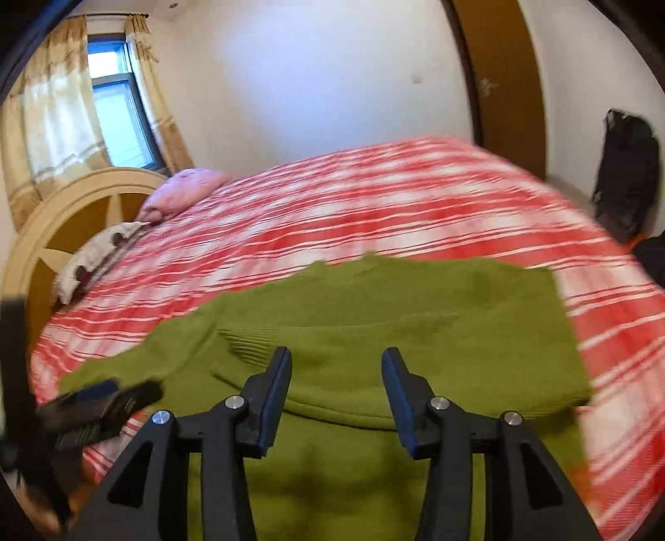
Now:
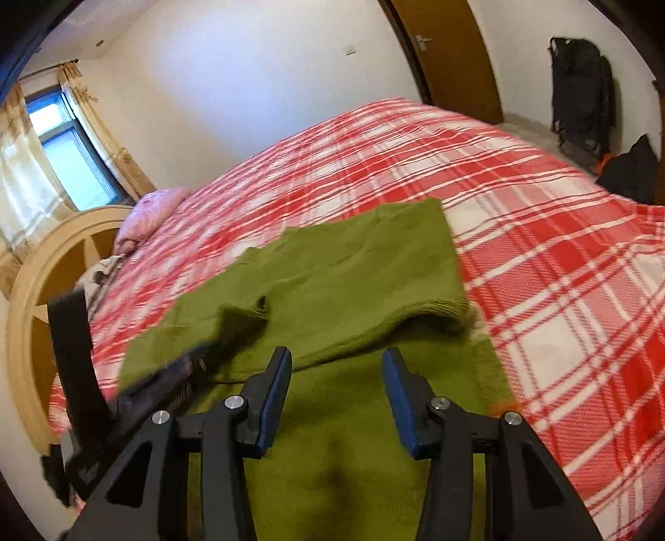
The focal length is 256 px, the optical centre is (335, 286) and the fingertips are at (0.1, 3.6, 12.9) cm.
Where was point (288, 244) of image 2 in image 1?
[375, 271]
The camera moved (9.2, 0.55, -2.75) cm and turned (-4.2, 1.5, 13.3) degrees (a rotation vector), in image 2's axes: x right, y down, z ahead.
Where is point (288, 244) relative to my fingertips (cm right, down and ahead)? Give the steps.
Match in image 1: (375, 271)
Lens distortion: small
Corrected for the turn = (375, 271) rotated by (4.2, -1.5, -13.3) degrees = (362, 244)
Shift in x = 362 - 288 = 74 px
Pixels from centre = 362 - 335 = 27 px
Depth = (focal length * move right - pixels from centre * move ahead) / shift = (256 * 9.2 - 27 * (-2.75)) / 74 = (2355.2 - (-74.25)) / 74 = 2429.45 / 74 = 32.8 cm
Right of the camera = (x - centre x) * depth / focal length = (288 - 335) * 32.8 / 256 = -6.0 cm
Down from the camera = (y - centre y) * depth / focal length = (244 - 286) * 32.8 / 256 = -5.4 cm
Offset = (right, down, depth) - fingertips = (-6.0, -5.4, 32.8) - (0.1, 3.6, 12.9) = (-6.1, -9.0, 19.9) cm
Is that point where the fingertips would close? no
